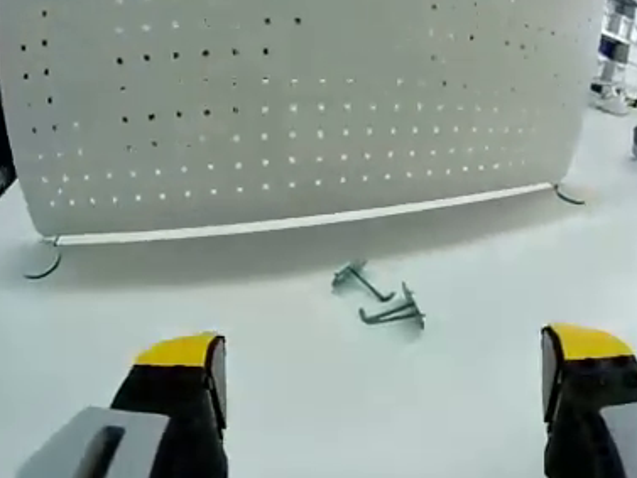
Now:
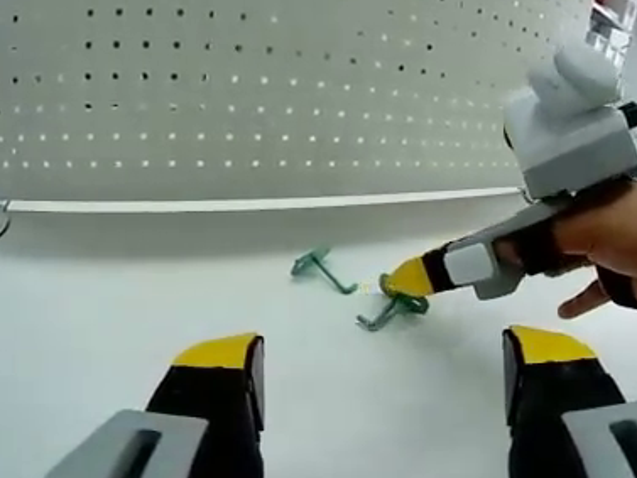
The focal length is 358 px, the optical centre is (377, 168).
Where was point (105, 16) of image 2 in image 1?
[133, 62]
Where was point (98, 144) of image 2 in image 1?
[141, 180]
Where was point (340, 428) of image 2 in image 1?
[379, 427]
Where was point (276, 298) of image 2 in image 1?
[314, 310]
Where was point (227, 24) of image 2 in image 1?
[250, 60]
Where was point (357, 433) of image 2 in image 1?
[395, 431]
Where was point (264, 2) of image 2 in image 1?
[284, 36]
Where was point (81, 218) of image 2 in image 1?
[130, 248]
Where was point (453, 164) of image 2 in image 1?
[483, 169]
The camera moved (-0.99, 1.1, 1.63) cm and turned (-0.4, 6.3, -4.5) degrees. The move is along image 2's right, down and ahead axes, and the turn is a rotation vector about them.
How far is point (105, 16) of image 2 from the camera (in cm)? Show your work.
Match in image 1: (133, 62)
Lens distortion: too large to triangulate
Depth by eye ≈ 19.4 cm
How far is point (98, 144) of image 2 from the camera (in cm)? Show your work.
Match in image 1: (141, 180)
Lens distortion: too large to triangulate
Depth by eye ≈ 23.5 cm
